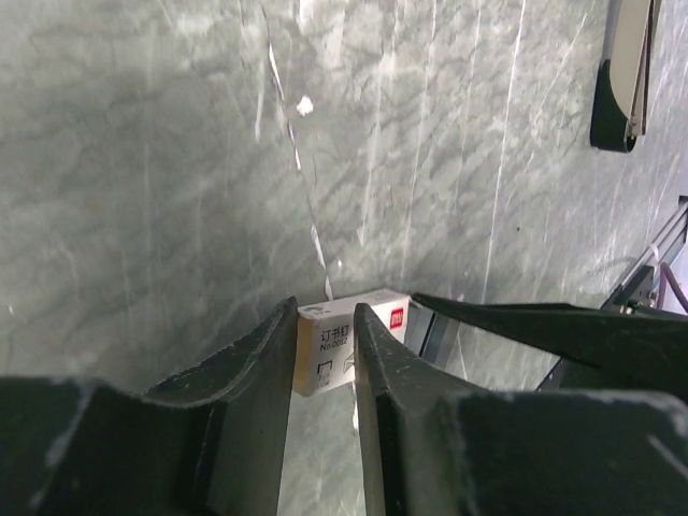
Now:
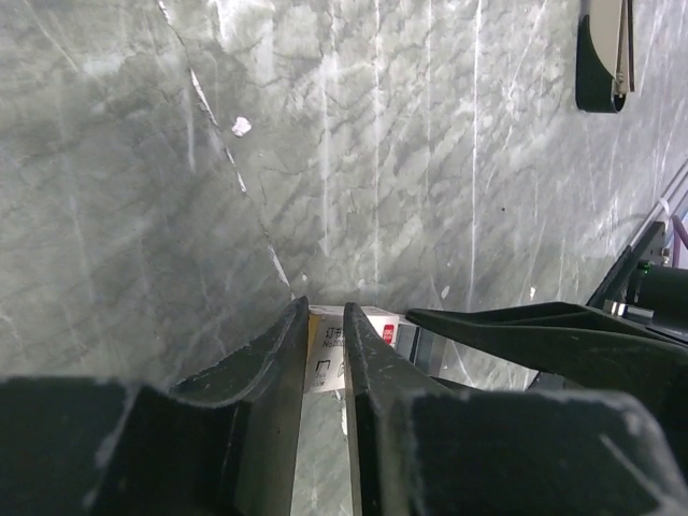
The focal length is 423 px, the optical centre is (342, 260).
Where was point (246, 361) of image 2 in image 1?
on the gripper
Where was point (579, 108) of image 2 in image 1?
[592, 144]
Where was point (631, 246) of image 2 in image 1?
[622, 286]
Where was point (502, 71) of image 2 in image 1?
[531, 97]
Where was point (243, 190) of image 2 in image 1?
[298, 168]
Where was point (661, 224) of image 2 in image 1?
[651, 268]
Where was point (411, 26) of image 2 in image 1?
[460, 41]
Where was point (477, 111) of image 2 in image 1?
[507, 131]
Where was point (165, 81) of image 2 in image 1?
[245, 50]
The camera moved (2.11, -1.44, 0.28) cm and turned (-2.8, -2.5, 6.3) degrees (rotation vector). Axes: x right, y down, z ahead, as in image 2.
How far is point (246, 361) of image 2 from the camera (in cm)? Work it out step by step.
Same point in image 1: it moves with the camera, so can't triangulate
Depth ≈ 9.0 cm
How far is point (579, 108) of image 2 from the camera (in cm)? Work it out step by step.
Same point in image 1: (592, 144)
Lens distortion: small
Without the rotation = (592, 144) rotated by (2.8, 2.5, -6.3) degrees = (606, 89)
Parallax in x = 606 - 579 = 27 px
Pixels from centre = 606 - 342 = 264 px
Depth = (focal length · move right - pixels from centre · move ahead) / parallax = (423 · 2.11 - 264 · 0.28) / 27 = (892.53 - 73.92) / 27 = 818.61 / 27 = 30.3 cm
